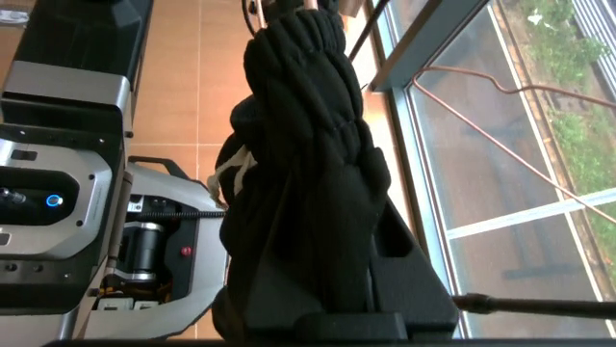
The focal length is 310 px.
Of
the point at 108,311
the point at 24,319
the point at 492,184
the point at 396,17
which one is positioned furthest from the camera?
the point at 396,17

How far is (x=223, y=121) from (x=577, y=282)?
141.1 cm

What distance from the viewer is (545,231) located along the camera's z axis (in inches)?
38.46

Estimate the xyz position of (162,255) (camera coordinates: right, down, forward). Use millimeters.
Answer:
(-452, 258, 973)

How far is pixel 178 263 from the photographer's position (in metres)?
0.96

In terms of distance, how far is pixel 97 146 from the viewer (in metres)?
0.43

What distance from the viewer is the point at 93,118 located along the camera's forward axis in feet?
1.40

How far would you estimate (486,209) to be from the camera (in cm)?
121.9

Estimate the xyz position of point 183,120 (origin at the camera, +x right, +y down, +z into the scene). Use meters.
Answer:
(-0.558, -0.239, 1.412)

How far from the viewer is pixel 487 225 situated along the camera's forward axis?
47.98 inches

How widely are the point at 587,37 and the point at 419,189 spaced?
0.81m

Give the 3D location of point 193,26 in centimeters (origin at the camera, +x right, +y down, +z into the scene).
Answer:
(-58.3, -76.4, 160.8)

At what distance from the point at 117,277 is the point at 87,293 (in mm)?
613

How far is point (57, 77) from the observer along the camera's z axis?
1.362ft

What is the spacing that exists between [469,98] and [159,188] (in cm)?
122.6

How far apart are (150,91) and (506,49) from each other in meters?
1.46

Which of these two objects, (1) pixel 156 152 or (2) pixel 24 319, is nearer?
(2) pixel 24 319

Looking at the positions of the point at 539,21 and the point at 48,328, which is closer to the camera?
the point at 48,328

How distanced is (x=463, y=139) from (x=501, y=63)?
33.6 cm

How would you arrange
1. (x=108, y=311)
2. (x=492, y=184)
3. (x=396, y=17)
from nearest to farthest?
(x=108, y=311) → (x=492, y=184) → (x=396, y=17)

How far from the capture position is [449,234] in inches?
55.16

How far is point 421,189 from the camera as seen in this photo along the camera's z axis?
1.47 metres

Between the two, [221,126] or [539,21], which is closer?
[539,21]
